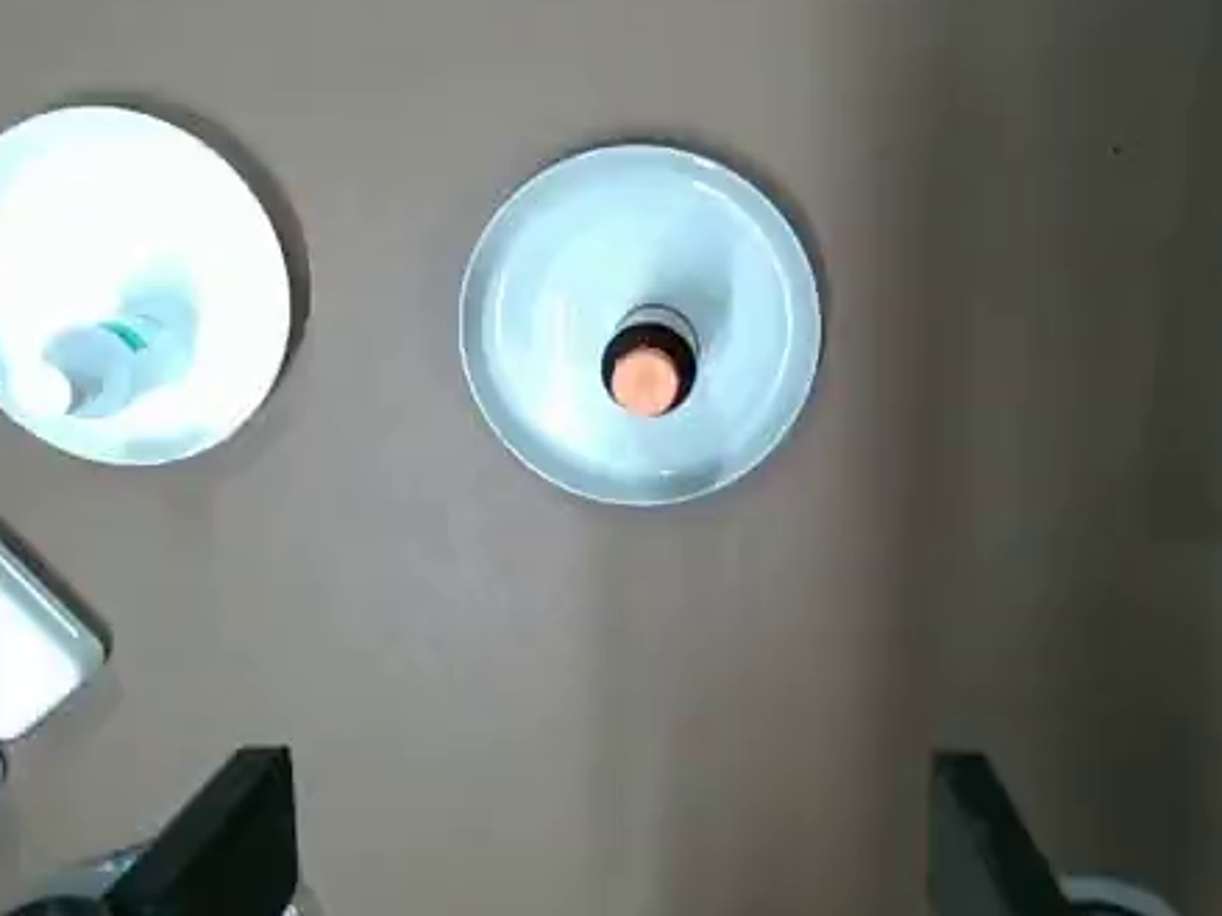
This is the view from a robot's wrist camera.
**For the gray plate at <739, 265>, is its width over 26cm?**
no

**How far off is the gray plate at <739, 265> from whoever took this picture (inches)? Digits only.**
21.8

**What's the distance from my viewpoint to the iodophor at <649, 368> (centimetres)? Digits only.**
47.0

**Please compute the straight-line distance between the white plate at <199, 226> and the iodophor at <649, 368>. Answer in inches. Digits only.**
10.1

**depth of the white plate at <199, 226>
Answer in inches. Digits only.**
21.6

